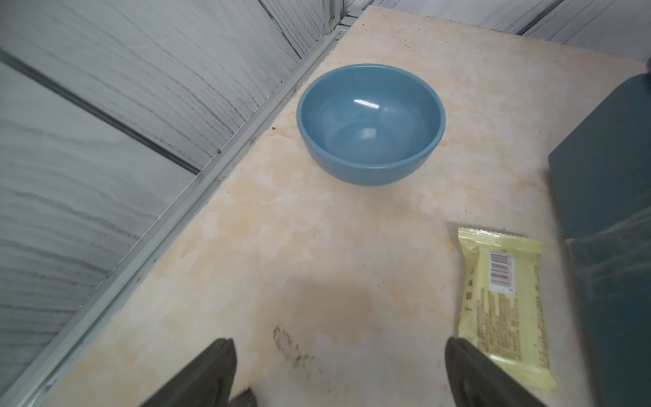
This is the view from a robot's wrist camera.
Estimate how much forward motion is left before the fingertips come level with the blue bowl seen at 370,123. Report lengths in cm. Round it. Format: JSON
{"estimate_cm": 18}
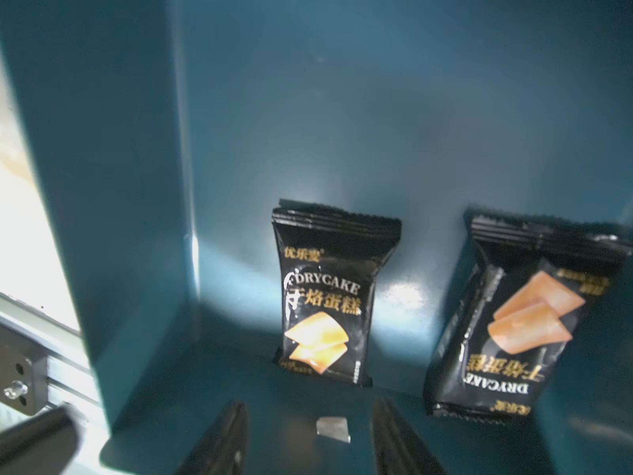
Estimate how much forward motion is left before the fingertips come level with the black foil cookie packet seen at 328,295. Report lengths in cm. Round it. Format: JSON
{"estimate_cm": 4}
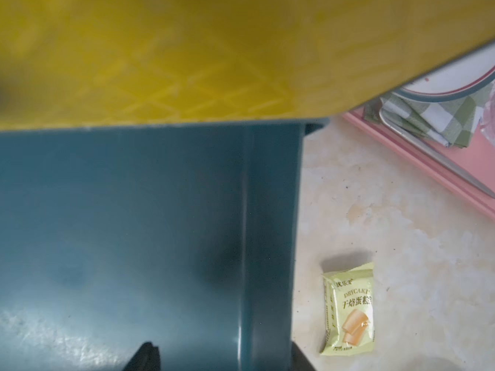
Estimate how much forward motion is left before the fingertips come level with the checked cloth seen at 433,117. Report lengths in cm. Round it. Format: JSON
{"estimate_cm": 17}
